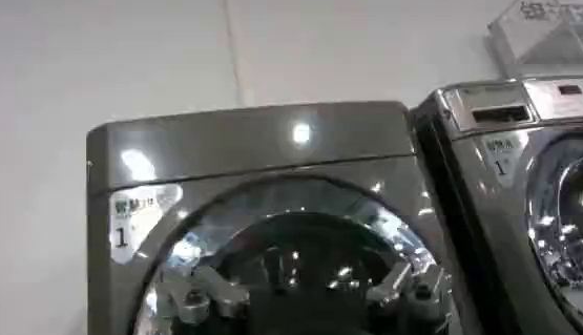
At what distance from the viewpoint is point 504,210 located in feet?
2.47

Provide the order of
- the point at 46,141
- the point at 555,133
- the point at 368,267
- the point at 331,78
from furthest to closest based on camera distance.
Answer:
the point at 331,78 → the point at 46,141 → the point at 555,133 → the point at 368,267

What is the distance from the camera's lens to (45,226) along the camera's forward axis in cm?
112.4

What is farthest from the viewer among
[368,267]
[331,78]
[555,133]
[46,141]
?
[331,78]

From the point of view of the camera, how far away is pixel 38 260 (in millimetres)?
1076

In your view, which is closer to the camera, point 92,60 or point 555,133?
point 555,133

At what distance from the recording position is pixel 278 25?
1741mm

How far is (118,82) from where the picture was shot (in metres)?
1.42

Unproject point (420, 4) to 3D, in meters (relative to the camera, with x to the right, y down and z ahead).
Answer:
(0.754, -0.950, 2.057)

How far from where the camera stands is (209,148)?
2.037ft

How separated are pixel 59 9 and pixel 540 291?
1.95 m

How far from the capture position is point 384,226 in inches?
26.00

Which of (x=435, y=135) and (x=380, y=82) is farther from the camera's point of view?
(x=380, y=82)

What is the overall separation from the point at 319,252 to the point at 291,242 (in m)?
0.06

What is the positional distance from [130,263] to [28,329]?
78.0 centimetres

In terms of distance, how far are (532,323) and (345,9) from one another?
168.6 centimetres

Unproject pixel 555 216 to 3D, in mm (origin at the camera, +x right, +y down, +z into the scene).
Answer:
(584, 109, 770)

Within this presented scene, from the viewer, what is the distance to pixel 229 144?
24.92 inches

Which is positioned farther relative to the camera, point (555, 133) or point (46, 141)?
point (46, 141)

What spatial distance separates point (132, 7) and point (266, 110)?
1295 millimetres

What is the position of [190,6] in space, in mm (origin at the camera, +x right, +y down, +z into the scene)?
(-484, -770, 1670)

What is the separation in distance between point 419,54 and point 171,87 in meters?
1.29

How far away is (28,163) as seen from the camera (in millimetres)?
1199
